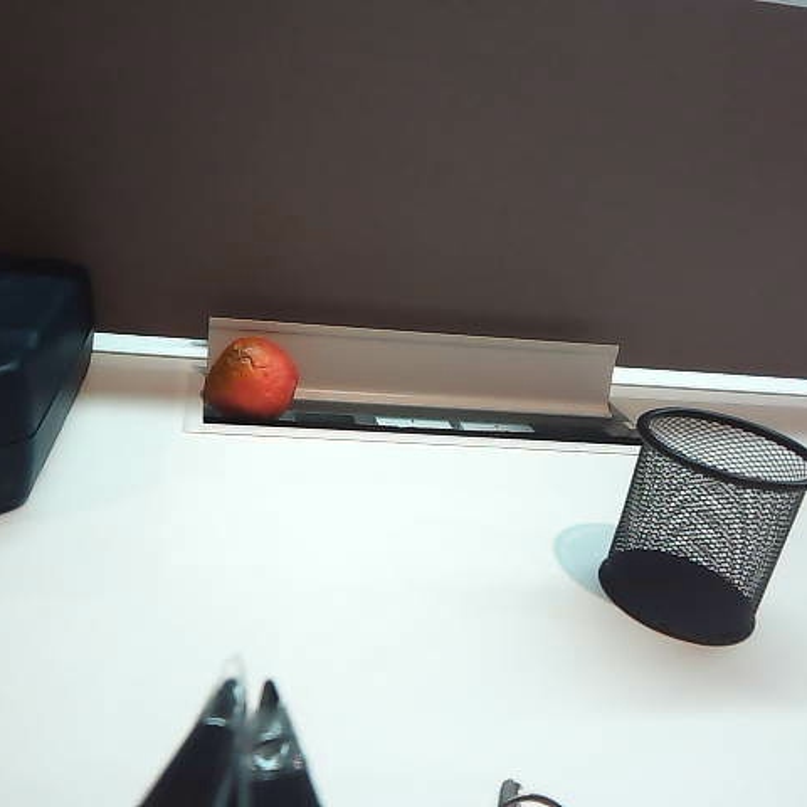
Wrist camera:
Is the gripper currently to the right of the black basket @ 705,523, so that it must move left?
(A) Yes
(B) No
(B) No

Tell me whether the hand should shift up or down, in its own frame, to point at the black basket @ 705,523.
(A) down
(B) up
(A) down

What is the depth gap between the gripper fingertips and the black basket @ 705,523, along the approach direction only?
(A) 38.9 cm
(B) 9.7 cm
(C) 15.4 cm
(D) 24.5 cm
(D) 24.5 cm

